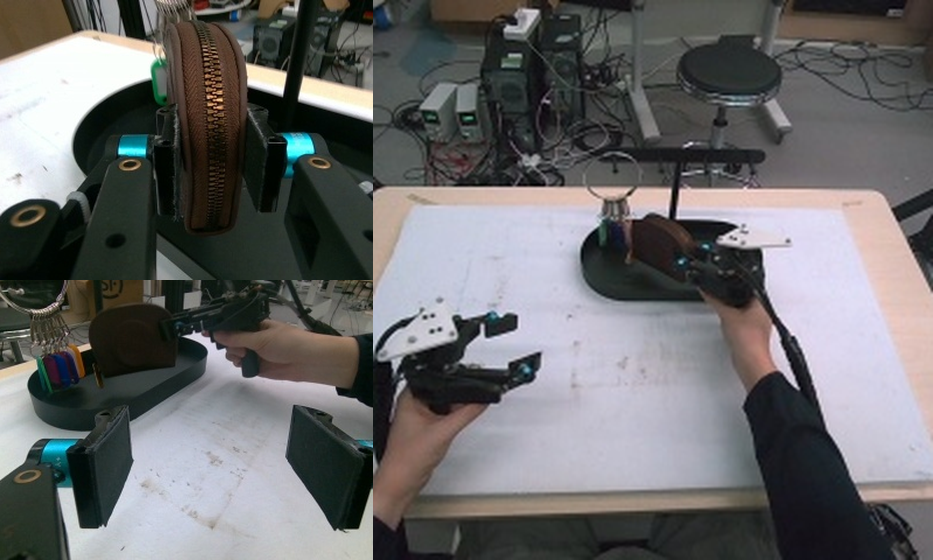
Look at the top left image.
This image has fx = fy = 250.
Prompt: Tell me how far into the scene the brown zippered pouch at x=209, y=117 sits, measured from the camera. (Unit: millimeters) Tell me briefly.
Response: Somewhere near 98 mm.

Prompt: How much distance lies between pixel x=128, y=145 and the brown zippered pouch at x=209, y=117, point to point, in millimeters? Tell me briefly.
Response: Roughly 32 mm in a straight line.

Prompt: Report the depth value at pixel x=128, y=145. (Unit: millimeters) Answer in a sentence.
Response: Its depth is about 90 mm.

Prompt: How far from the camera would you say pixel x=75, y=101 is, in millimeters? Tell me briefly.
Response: 306 mm, roughly.

